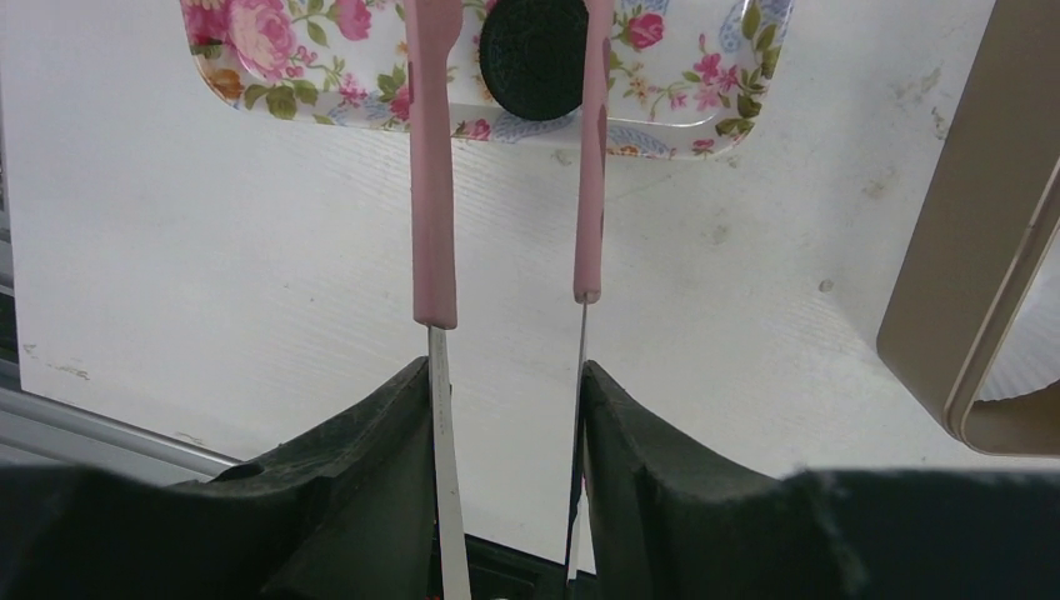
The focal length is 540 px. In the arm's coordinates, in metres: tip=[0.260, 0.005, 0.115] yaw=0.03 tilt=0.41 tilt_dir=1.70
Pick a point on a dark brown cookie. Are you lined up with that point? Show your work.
Dark brown cookie: at (535, 56)
Spot straight below the gripper: (528, 233)
Error right in the picture ≈ 0.003 m
Error up in the picture ≈ 0.074 m
Picture right, in the arm's axes = (cos(yaw), sin(yaw)) = (cos(0.03), sin(0.03)) = (1.000, 0.030)
Picture up, in the arm's axes = (-sin(yaw), cos(yaw)) = (-0.030, 1.000)
Move = error right * picture right + error up * picture up = 0.003 * (1.000, 0.030) + 0.074 * (-0.030, 1.000) = (0.001, 0.074) m
New position = tip + move = (0.260, 0.005) + (0.001, 0.074) = (0.261, 0.079) m
Distance to move = sqrt(0.001^2 + 0.074^2) = 0.074 m
Lined up (within 0.02 m)? 0.074 >= 0.02, so no
